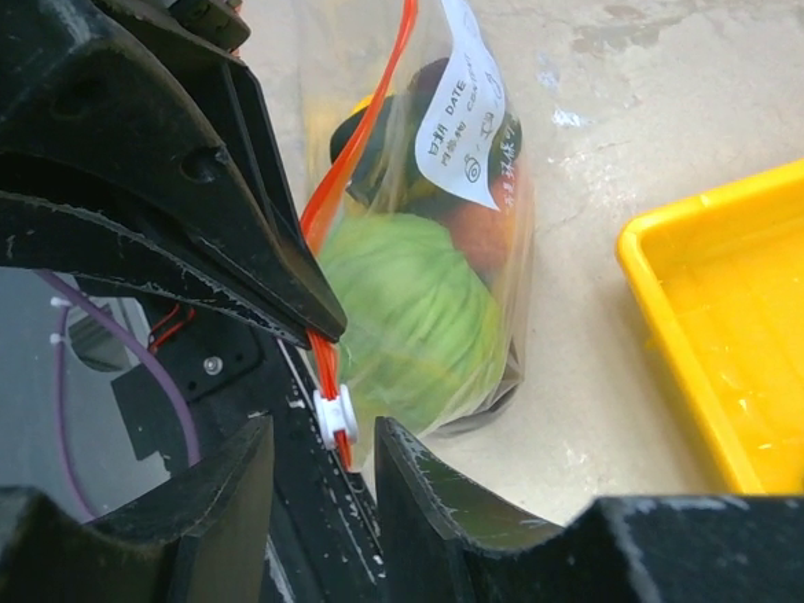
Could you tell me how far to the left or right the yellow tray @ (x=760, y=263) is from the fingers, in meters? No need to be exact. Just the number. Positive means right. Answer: 0.27
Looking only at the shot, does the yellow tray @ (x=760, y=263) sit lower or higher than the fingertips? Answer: higher
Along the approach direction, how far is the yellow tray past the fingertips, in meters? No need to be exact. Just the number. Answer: 0.18
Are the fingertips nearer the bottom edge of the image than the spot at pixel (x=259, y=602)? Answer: no
